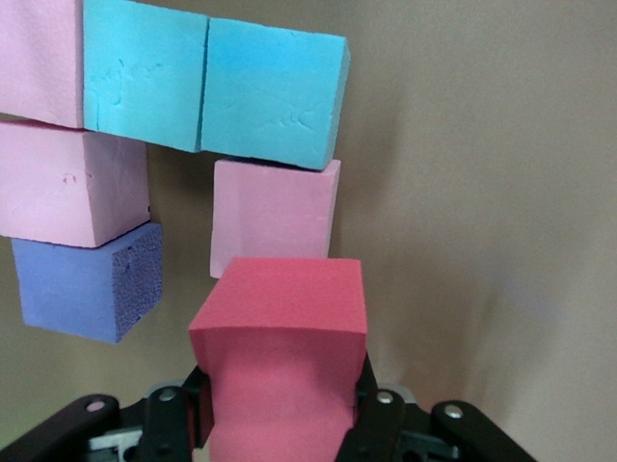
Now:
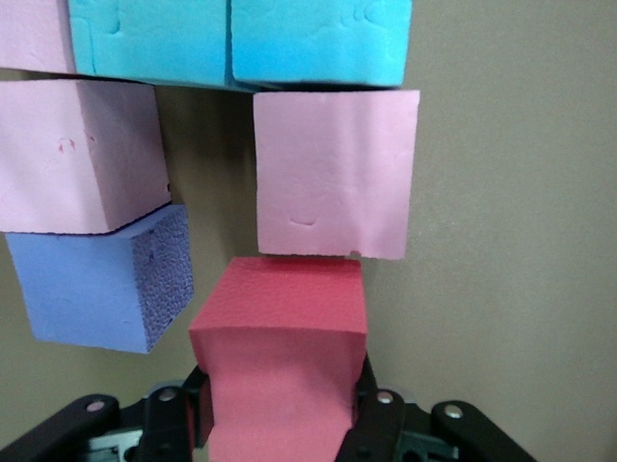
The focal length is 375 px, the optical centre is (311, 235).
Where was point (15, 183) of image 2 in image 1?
[25, 201]
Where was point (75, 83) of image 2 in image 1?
[82, 135]
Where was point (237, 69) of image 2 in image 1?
[204, 143]
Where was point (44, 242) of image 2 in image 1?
[42, 248]
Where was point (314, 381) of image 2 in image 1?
moved
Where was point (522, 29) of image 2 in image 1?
[434, 124]
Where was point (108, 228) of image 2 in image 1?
[95, 244]
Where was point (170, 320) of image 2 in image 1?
[138, 318]
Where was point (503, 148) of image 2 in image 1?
[417, 211]
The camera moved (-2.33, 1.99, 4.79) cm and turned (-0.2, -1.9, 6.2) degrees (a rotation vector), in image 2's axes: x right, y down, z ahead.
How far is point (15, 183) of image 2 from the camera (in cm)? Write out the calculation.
Match in image 1: (25, 201)
Lens distortion: small
Corrected for the turn = (25, 201) rotated by (0.2, 1.9, -6.2) degrees = (42, 230)
Disparity in y = 230 - 183 = 47 px
Pixels from centre = 230 - 235 = -5 px
Depth = (focal length × move down - pixels from centre × move ahead) / disparity = (375 × 1.99 - (-5) × 4.79) / 47 = (746.25 - (-23.95)) / 47 = 770.2 / 47 = 16.4 cm
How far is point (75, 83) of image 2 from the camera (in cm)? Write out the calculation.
Match in image 1: (82, 135)
Lens distortion: small
Corrected for the turn = (82, 135) rotated by (0.2, 1.9, -6.2) degrees = (89, 160)
Disparity in y = 160 - 83 = 77 px
Pixels from centre = 160 - 235 = -75 px
Depth = (focal length × move down - pixels from centre × move ahead) / disparity = (375 × 1.99 - (-75) × 4.79) / 77 = (746.25 - (-359.25)) / 77 = 1105.5 / 77 = 14.4 cm
